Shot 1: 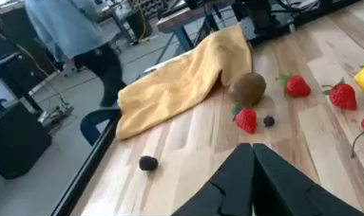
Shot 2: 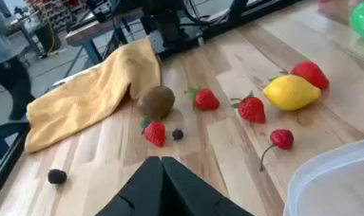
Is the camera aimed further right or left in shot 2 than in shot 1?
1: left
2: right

2

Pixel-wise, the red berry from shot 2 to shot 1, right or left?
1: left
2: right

2

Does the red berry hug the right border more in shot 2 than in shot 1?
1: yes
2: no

2

